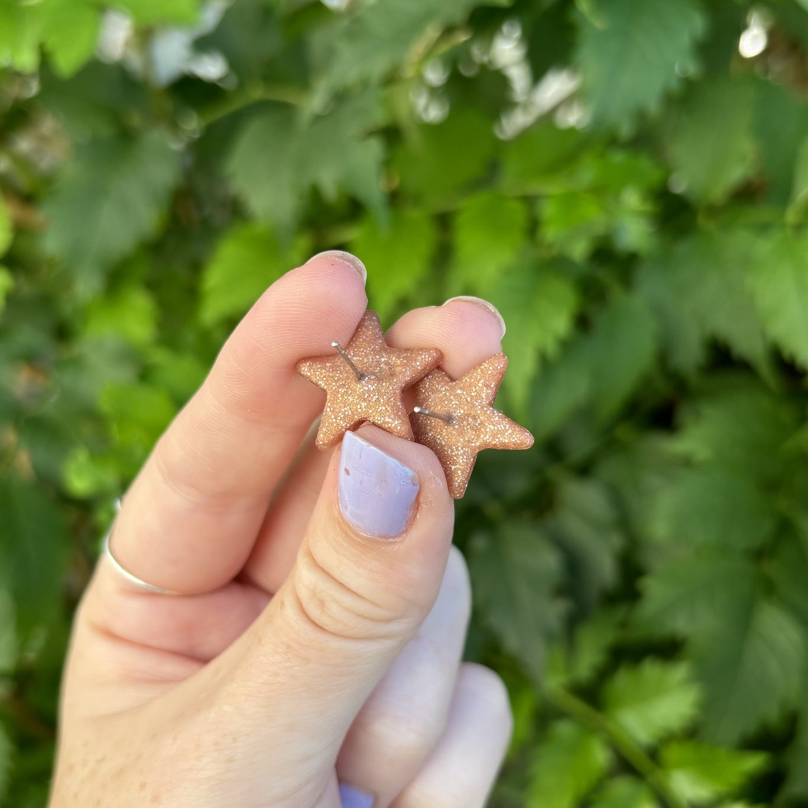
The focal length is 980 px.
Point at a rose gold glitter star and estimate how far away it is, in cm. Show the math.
Position in the image: (372, 382)
Edge pixels: (317, 434), (433, 348)
Apparent size = sqrt((433 - 317)**2 + (434 - 348)**2) = 144 px
Physical size ~ 2.0 cm
Depth = focal length * physical size / apparent size = 980 * 2.0 / 144 = 13.6 cm
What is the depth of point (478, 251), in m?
0.21
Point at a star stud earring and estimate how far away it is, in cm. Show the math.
Position in the image: (464, 419)
Edge pixels: (456, 499), (472, 369)
Apparent size = sqrt((472 - 456)**2 + (499 - 369)**2) = 131 px
Physical size ~ 1.8 cm
Depth = focal length * physical size / apparent size = 980 * 1.8 / 131 = 13.5 cm
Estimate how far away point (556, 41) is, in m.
0.22
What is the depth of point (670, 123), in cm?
21.2
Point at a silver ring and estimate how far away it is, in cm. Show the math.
Position in the image: (127, 572)
Edge pixels: (105, 535), (156, 594)
Apparent size = sqrt((156 - 105)**2 + (594 - 535)**2) = 78 px
Physical size ~ 1.4 cm
Depth = focal length * physical size / apparent size = 980 * 1.4 / 78 = 17.6 cm
